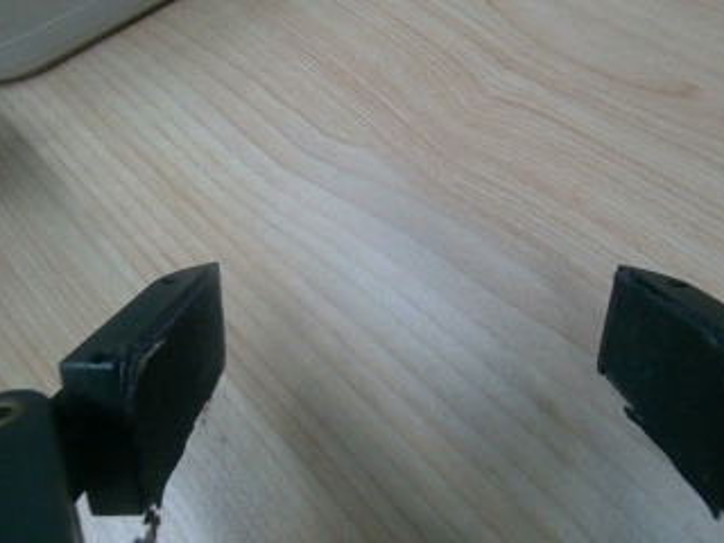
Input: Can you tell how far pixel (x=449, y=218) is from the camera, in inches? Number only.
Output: 5.6
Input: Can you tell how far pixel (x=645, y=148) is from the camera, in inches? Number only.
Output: 6.0
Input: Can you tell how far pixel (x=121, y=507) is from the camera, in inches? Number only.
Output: 2.5
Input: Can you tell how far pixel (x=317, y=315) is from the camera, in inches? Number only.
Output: 5.1
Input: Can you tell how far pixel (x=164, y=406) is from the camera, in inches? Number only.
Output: 2.7
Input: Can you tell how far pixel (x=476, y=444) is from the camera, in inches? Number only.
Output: 4.4
